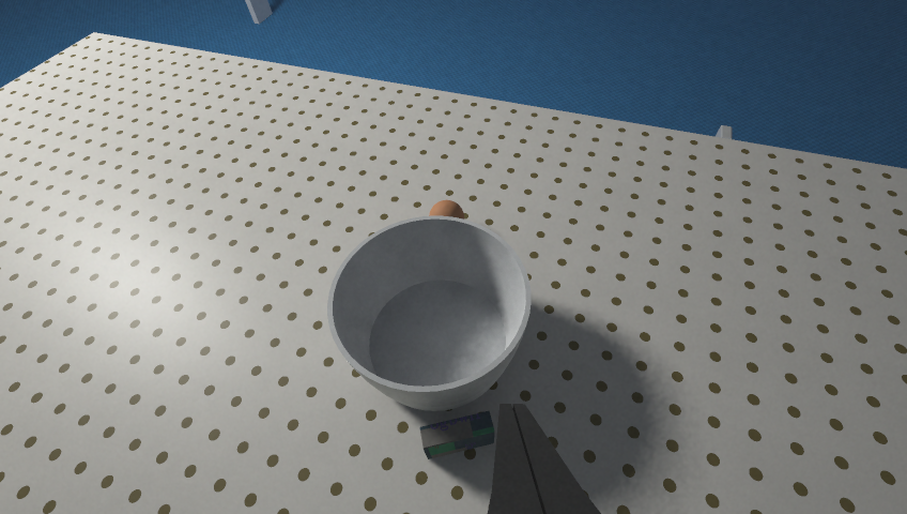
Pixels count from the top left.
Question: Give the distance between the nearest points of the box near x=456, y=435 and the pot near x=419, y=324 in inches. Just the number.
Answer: 0.5

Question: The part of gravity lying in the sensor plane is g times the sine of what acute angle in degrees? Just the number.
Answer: 37

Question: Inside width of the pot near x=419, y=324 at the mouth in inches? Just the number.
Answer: 6.6

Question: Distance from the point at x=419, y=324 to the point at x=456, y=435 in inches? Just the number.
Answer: 5.2

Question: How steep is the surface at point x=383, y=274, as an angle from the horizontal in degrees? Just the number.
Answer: 80

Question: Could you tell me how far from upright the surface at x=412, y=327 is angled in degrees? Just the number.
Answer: 90

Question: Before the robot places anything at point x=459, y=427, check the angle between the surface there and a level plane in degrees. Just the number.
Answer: 0

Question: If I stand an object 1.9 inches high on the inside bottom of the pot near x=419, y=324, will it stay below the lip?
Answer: yes

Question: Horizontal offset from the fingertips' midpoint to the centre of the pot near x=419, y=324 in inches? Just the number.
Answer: 6.3

